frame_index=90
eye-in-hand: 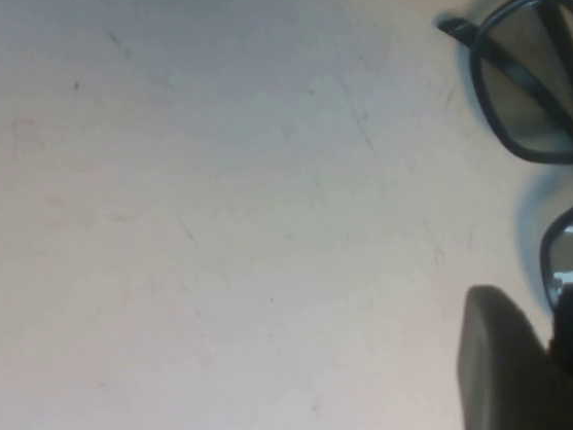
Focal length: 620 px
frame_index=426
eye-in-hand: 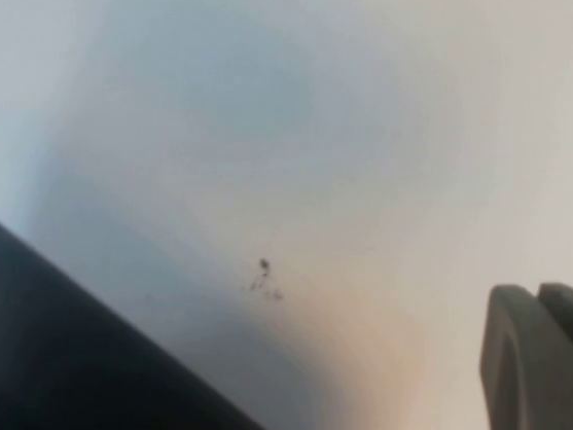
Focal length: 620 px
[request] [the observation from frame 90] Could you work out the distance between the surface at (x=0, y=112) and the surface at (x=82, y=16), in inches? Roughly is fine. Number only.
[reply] 2
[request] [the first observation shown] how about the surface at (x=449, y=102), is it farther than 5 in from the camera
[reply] Yes.
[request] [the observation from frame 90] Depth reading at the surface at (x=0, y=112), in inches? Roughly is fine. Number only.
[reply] 10
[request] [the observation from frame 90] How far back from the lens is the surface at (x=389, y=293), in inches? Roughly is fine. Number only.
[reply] 10
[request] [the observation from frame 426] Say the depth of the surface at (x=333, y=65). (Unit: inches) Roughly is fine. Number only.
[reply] 9
